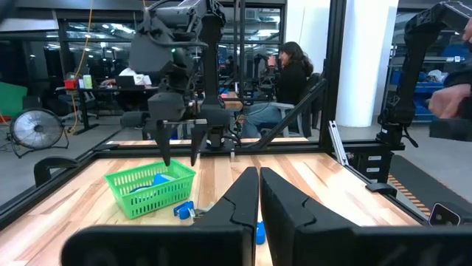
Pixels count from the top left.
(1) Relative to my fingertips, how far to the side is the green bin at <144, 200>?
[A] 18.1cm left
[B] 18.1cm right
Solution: A
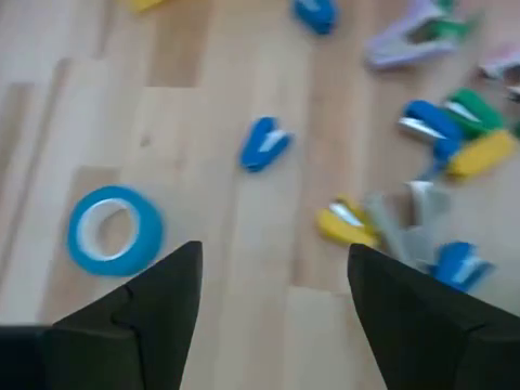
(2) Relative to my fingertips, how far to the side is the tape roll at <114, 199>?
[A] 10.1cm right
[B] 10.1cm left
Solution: B
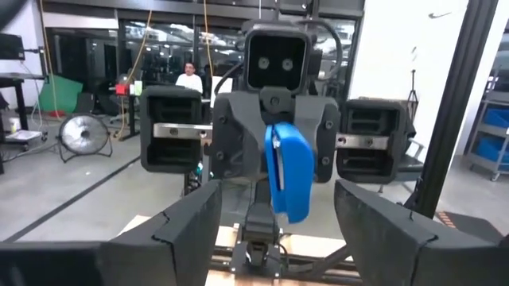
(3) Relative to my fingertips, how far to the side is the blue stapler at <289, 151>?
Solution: 0.2cm right
